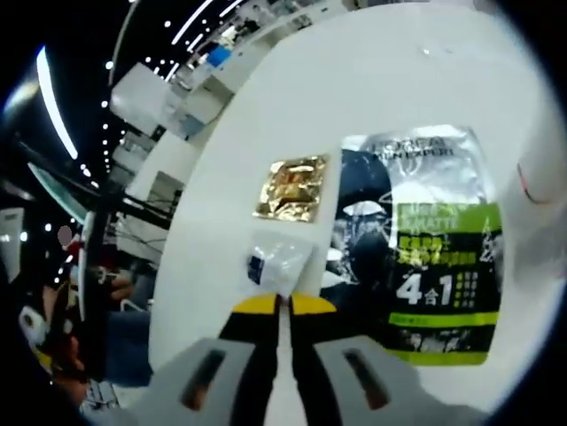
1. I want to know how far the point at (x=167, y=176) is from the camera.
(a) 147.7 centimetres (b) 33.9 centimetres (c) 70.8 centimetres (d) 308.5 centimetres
a
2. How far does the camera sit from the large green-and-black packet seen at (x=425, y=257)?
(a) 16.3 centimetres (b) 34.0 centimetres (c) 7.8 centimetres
c
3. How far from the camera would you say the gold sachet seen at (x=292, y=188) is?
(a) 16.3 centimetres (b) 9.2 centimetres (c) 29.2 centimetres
a
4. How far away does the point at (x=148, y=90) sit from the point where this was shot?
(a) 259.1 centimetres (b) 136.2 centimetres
a
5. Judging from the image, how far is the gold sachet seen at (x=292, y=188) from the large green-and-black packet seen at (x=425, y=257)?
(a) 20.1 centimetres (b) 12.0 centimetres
b
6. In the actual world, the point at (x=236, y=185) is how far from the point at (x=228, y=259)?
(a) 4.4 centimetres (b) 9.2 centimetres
b
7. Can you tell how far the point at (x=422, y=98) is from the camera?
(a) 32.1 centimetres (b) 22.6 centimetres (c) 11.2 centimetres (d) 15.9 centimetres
c
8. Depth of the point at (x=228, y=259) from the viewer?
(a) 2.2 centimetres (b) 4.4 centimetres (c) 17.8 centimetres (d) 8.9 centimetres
c
